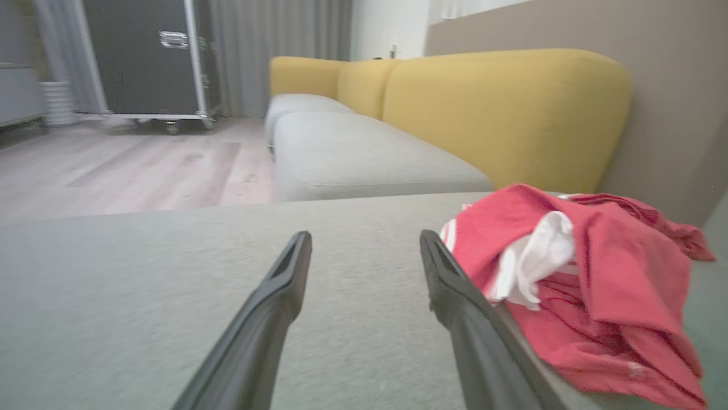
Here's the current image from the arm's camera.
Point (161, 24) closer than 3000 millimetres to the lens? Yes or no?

yes

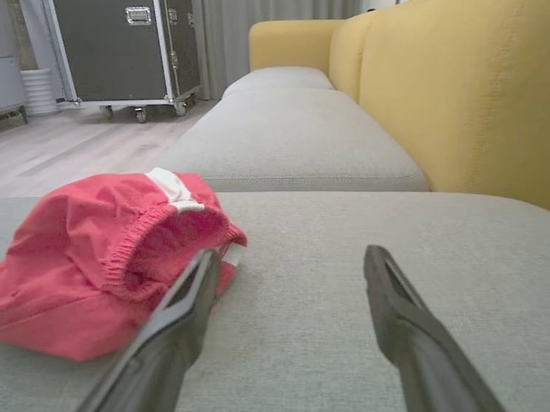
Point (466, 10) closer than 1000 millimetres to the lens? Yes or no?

yes

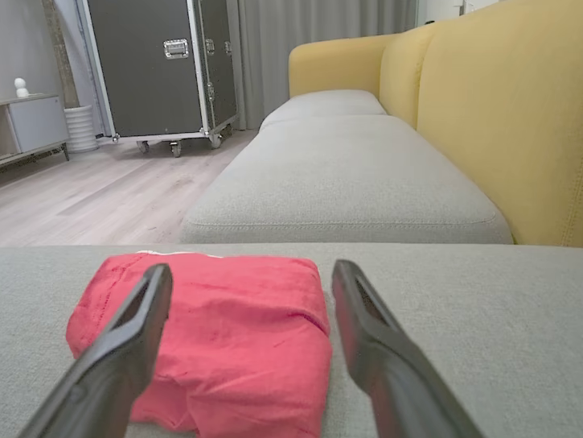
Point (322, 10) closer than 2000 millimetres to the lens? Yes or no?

no

